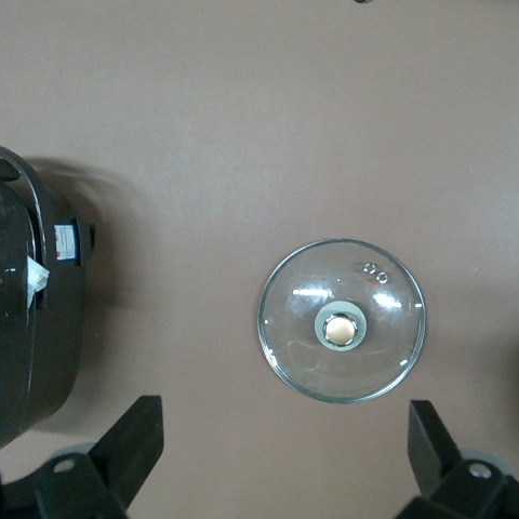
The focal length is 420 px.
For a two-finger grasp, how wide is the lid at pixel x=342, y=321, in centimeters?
24.0 cm

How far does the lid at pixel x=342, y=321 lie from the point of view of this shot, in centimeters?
55.3 cm

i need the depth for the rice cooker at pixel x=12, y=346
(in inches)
18.4 in

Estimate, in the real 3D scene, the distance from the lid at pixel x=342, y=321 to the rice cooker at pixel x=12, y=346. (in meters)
0.387 m

